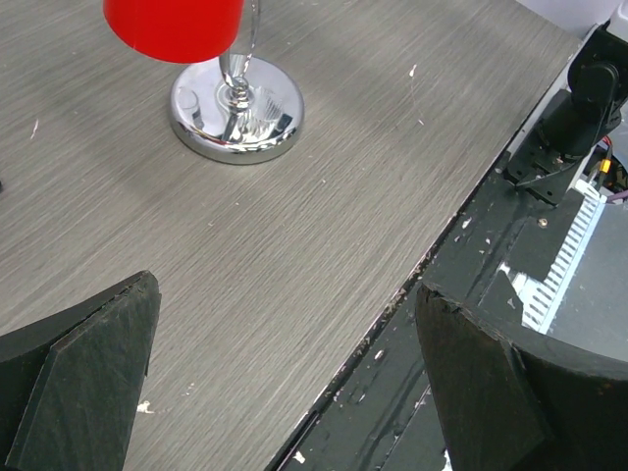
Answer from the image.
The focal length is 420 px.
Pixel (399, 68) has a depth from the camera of 0.557 m.
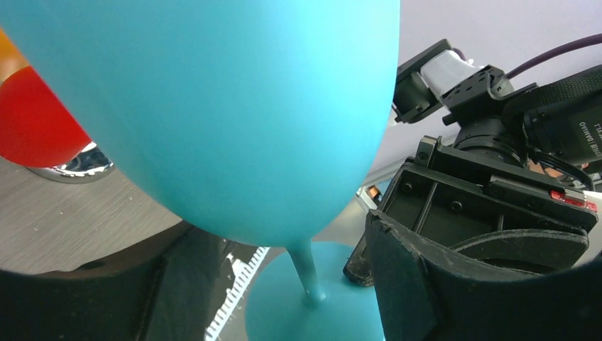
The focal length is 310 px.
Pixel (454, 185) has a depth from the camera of 0.179 m.
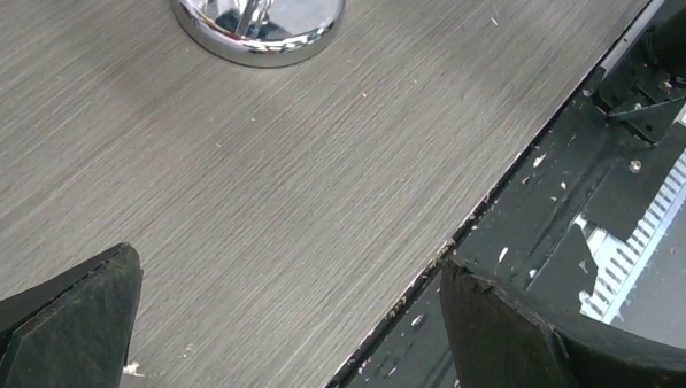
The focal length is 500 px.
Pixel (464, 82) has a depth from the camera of 0.444 m.
